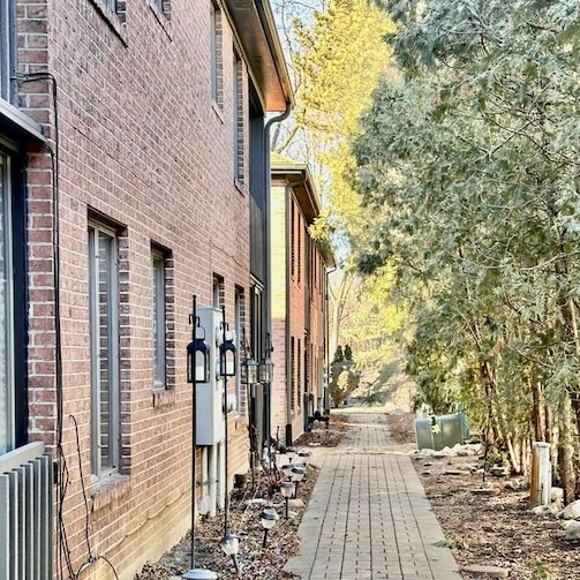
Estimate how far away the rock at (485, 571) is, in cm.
806.2
